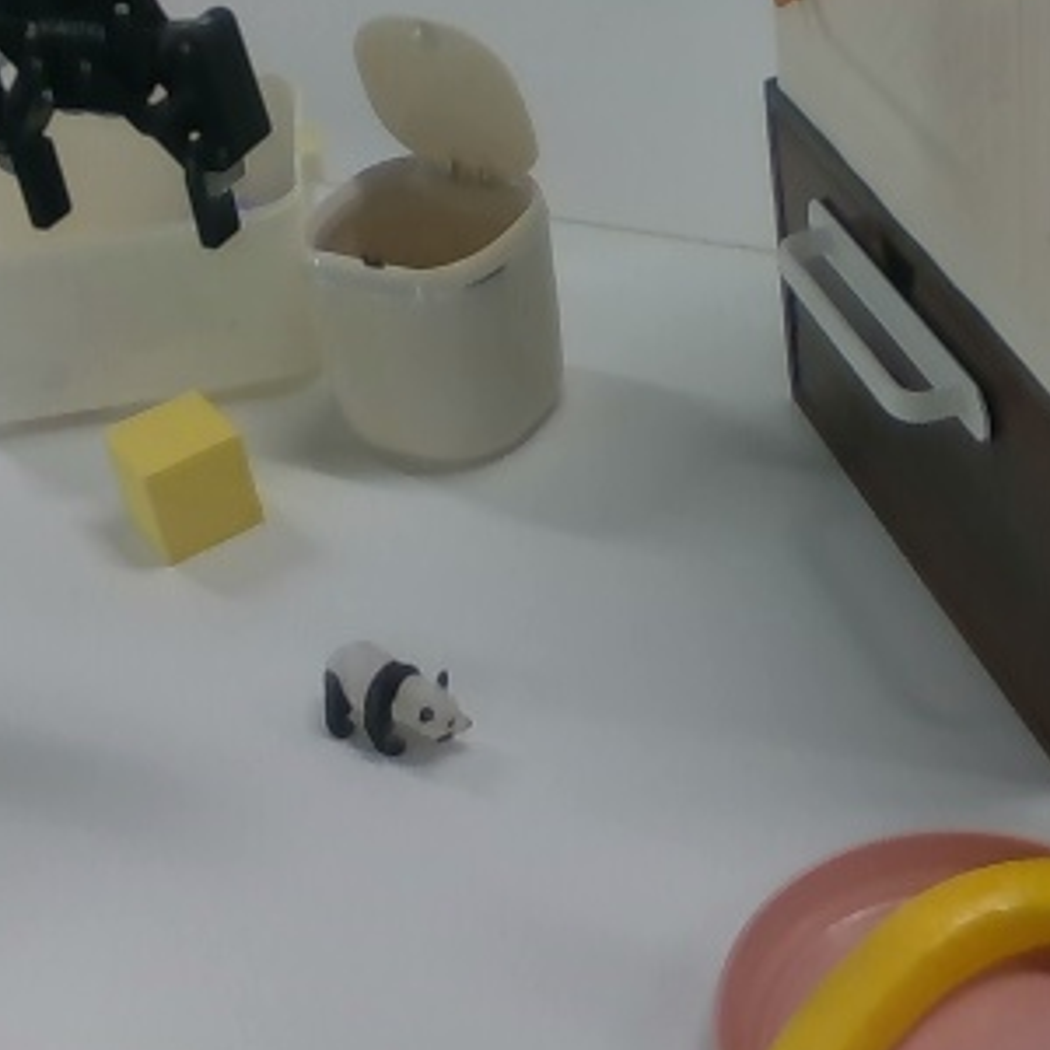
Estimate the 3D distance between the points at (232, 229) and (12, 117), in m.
0.10
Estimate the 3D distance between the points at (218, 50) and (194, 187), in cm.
6.4
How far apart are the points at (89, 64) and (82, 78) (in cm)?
0.9
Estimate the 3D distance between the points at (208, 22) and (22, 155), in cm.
12.9
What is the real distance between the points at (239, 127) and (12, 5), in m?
0.10
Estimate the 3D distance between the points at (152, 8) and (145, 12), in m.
0.005
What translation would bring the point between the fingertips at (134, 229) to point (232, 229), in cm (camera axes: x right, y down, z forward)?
4.8, 0.2, -2.9
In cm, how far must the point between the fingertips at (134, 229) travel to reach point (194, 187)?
5.7
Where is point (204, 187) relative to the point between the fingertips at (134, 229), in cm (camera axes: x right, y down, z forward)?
3.8, -1.5, -4.1
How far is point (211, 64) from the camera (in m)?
0.85
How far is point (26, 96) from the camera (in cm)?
89.4
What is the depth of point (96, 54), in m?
0.87
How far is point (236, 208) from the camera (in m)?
0.91
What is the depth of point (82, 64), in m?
0.87
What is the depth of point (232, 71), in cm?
86.5
